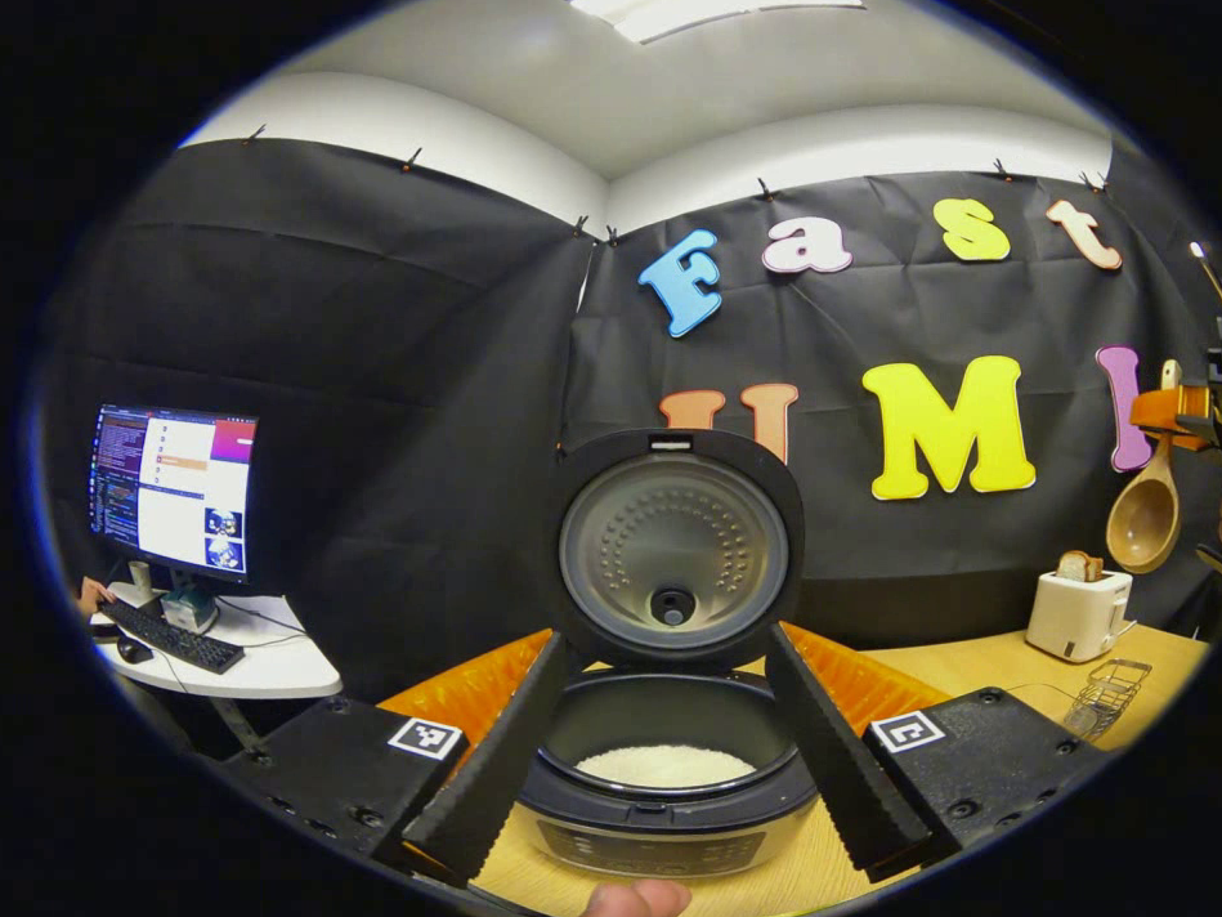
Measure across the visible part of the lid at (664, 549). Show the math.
Real size ~ 20.3 cm
Endpoints: (558, 549), (800, 549)
Apparent size = 800 - 558 = 242 px
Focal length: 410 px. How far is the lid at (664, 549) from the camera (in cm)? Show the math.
Depth = focal length * real size / apparent size = 410 * 20.3 / 242 = 34.4 cm
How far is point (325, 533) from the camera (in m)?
0.587
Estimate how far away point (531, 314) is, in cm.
99.6
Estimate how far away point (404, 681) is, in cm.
65.2
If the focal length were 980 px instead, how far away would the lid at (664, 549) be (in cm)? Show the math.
Depth = focal length * real size / apparent size = 980 * 20.3 / 242 = 82.2 cm
